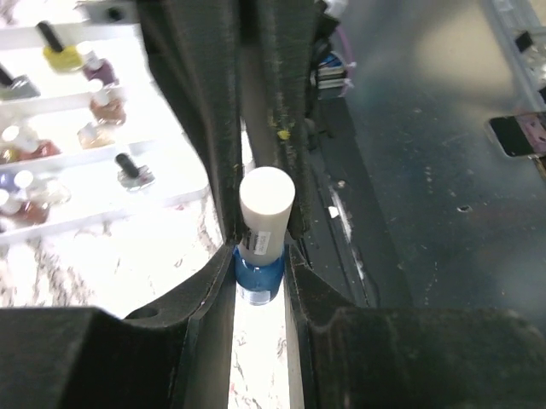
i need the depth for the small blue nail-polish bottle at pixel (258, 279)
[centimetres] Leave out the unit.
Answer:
12.5
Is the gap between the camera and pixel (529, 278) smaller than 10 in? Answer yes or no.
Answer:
No.
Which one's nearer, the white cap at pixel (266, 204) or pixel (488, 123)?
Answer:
white cap at pixel (266, 204)
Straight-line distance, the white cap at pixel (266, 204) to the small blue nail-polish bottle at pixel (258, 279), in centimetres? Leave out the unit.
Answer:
4.7
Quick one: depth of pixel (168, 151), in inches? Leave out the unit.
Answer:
17.3
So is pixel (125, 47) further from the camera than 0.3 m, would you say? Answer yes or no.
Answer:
Yes.
